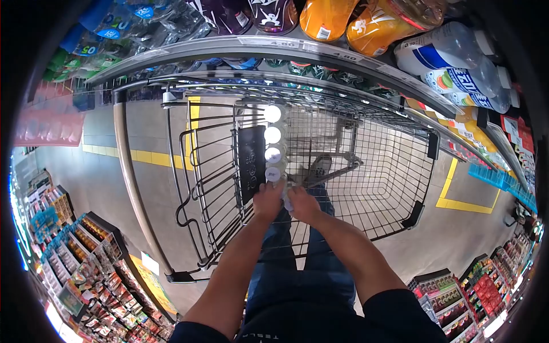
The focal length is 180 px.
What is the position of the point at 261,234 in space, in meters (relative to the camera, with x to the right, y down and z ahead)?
(-0.050, 0.145, 0.447)

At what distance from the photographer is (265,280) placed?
461 mm

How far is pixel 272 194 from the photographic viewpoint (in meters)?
0.534

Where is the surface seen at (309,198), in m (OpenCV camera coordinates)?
(0.092, 0.058, 0.548)

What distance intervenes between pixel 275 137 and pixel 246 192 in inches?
7.27

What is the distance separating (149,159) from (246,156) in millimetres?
1224

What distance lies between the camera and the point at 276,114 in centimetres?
48.1

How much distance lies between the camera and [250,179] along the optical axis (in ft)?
1.727

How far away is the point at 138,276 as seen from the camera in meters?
2.093

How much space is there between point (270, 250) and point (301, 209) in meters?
0.296

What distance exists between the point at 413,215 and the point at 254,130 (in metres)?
0.590

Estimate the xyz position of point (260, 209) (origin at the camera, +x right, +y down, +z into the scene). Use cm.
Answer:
(-5.8, 8.7, 50.8)

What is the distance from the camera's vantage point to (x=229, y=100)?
1.022 metres

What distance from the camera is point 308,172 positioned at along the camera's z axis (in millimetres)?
1242

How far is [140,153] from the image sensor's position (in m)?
1.095

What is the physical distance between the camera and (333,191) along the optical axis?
4.171 feet
